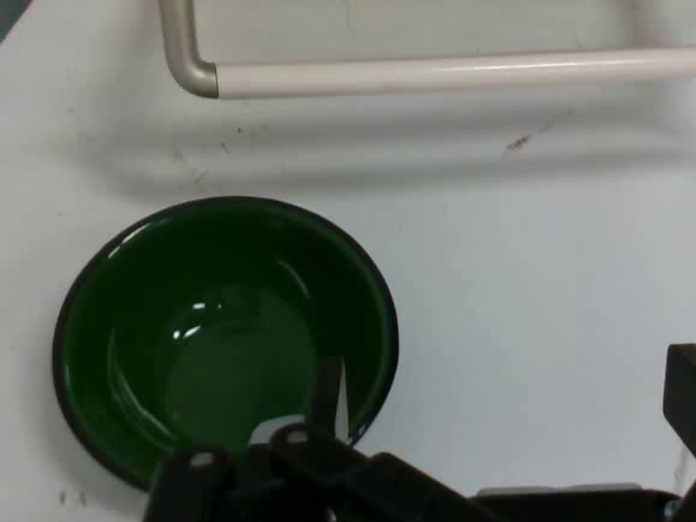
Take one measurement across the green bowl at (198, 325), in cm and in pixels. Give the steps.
Real size ~ 15.0 cm
Edge pixels: (53, 370), (390, 295)
Apparent size = sqrt((390 - 53)**2 + (370 - 295)**2) = 345 px
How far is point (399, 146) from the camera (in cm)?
42.7
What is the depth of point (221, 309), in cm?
36.2
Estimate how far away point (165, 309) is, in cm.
35.2
